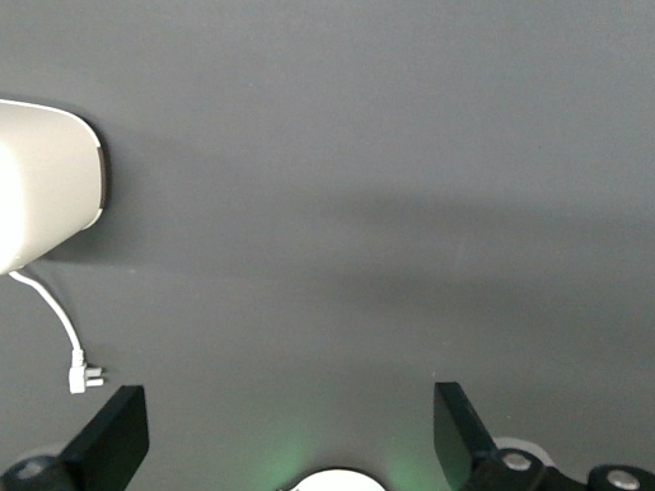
* **lens-to-point at (434, 121) distance:** 50.9 centimeters
* **lens-to-point at (164, 366) distance:** 63.6 centimeters
* **the point at (505, 167) depth (from camera):** 52.4 centimeters
* **estimated depth of the point at (462, 124):** 50.9 centimeters
* **depth at the point at (608, 80):** 48.7 centimeters
* **sensor-to-point at (221, 242) distance:** 56.9 centimeters
